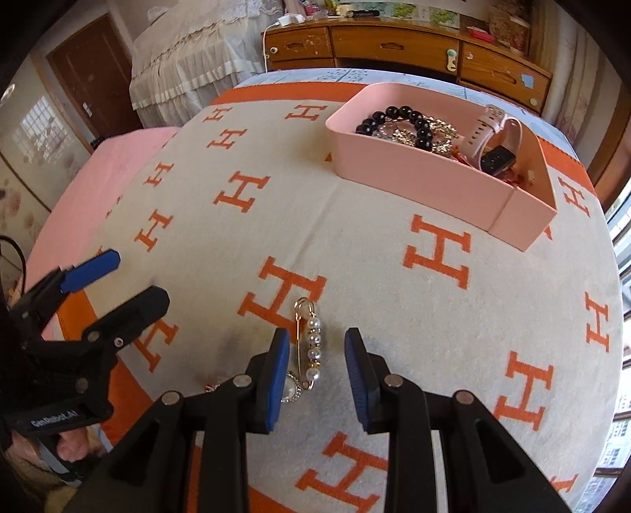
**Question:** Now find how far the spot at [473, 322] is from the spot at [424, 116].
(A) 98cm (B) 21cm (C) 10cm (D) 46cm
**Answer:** (B) 21cm

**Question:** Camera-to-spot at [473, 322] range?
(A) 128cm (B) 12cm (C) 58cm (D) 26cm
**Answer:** (B) 12cm

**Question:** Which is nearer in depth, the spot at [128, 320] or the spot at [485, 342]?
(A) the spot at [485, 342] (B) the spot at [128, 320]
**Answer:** (B) the spot at [128, 320]

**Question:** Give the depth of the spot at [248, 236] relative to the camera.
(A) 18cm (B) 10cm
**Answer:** (A) 18cm

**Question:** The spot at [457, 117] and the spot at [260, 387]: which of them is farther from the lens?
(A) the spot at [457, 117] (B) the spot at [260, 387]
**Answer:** (A) the spot at [457, 117]

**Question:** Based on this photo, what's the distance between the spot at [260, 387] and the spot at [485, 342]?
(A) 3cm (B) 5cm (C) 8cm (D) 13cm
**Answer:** (D) 13cm

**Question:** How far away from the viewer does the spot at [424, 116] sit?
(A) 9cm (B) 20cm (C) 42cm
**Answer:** (B) 20cm

